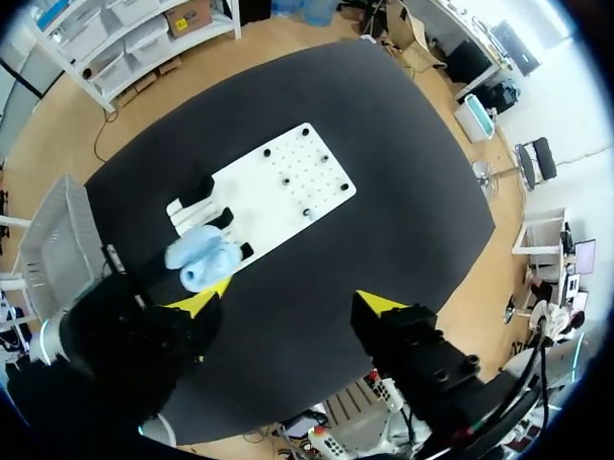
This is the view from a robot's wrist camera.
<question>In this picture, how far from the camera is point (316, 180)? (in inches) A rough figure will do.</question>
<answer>14 in</answer>
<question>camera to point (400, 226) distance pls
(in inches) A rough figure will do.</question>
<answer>15 in</answer>
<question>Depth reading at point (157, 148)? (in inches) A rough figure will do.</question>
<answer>12 in</answer>
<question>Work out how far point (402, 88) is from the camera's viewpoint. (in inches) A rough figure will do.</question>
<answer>16 in</answer>
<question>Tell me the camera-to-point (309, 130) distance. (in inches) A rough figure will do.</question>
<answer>14 in</answer>
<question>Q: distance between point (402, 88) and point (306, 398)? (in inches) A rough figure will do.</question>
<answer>29 in</answer>
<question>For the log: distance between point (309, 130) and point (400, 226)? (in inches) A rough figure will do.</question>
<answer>10 in</answer>
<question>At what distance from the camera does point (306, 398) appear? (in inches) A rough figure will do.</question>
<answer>13 in</answer>
